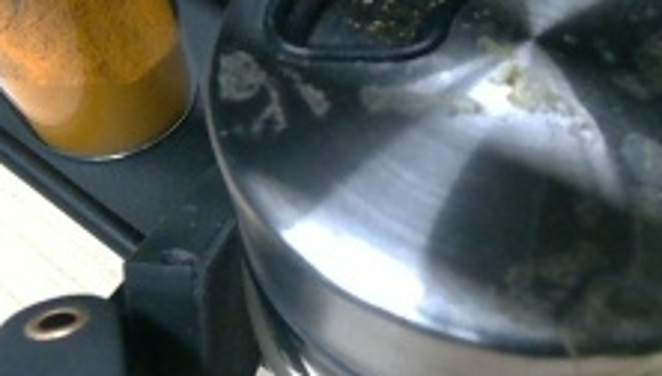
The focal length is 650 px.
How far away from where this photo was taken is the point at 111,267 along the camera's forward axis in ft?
0.702

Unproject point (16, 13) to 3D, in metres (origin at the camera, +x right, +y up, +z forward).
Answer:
(-0.077, 0.044, 0.170)

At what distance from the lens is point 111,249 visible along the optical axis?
0.213 metres

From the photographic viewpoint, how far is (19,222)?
223mm

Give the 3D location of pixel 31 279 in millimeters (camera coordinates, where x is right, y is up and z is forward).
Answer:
(-90, -27, 213)

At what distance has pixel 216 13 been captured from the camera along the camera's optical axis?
258 millimetres

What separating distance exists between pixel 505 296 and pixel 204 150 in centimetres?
18.5

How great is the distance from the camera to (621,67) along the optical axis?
0.190ft

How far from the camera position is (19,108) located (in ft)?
0.704

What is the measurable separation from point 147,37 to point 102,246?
6.9cm

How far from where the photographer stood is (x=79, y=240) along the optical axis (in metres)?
0.220

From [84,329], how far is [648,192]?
0.182 feet

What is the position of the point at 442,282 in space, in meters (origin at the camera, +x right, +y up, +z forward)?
(0.009, -0.007, 0.051)

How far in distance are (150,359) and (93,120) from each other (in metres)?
0.147

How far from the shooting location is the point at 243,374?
8.6 cm

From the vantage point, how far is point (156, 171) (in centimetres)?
22.2

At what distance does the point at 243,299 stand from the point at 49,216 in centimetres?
16.2
